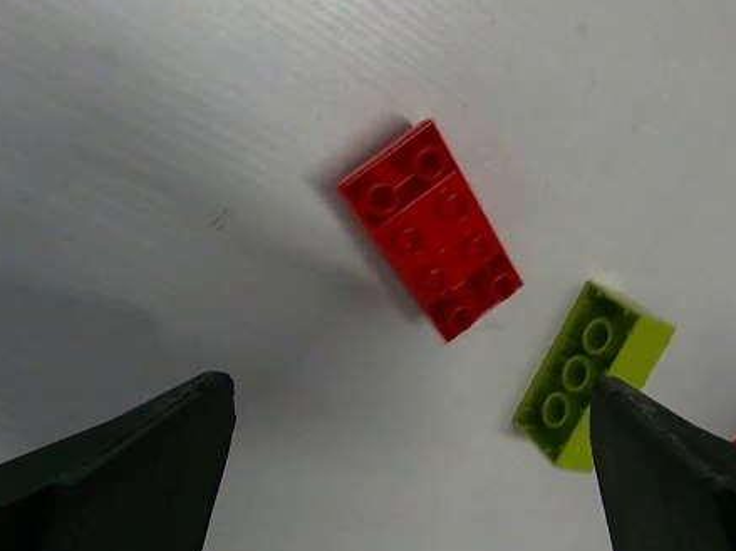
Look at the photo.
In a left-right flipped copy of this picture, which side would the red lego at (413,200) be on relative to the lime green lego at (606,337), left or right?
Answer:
right
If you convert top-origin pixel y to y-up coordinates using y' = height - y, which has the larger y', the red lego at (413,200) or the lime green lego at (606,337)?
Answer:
the red lego
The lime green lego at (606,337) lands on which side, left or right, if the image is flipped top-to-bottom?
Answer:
right
